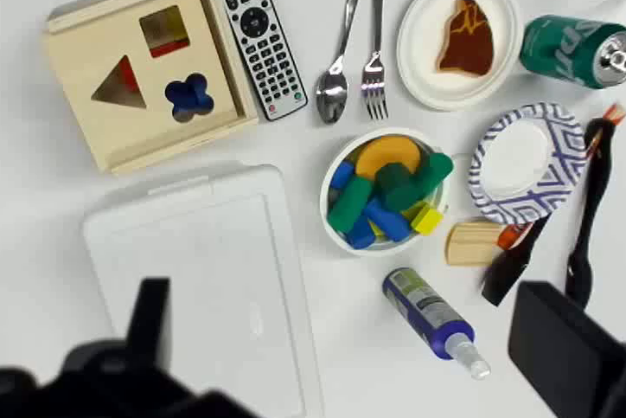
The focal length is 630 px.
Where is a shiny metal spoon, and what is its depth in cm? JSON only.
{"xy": [332, 80], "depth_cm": 69.1}
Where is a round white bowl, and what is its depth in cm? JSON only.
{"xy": [378, 249], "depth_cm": 73.9}
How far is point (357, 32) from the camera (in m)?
0.688
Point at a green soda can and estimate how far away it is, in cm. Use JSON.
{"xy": [578, 50], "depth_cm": 63.8}
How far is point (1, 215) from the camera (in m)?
0.705
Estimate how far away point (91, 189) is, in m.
0.711
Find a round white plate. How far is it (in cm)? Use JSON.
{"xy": [447, 89], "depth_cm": 73.0}
